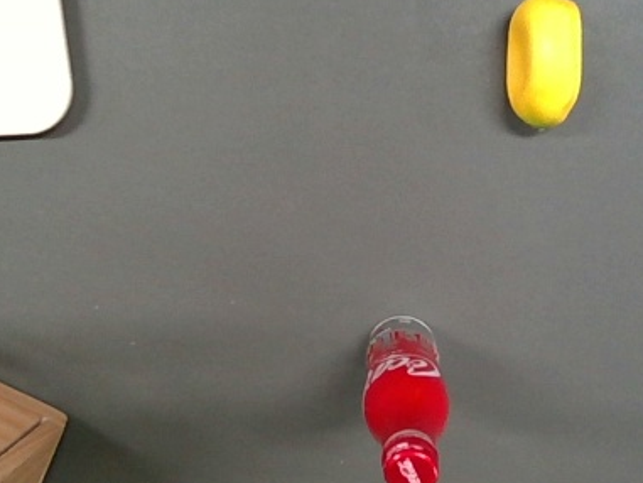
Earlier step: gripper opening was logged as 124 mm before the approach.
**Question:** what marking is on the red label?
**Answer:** It has white, flowing script lettering on it.

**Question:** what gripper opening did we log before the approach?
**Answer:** 124 mm

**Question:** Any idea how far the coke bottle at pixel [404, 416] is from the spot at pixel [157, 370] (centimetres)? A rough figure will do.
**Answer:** 24cm

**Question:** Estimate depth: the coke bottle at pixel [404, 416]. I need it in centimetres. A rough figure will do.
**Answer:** 35cm

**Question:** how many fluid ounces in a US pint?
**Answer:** A US pint is 16 US fluid ounces.

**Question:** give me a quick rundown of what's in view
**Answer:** A red Coca-Cola bottle stands near the bottom of a plain grey surface, and a yellow fruit-like object sits at the top right. A white object with a rounded corner is cut off at the top left, and part of a brown wooden-looking item shows at the bottom left.

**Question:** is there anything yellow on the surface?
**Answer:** Yes, there's a yellow fruit-like object at the top right.

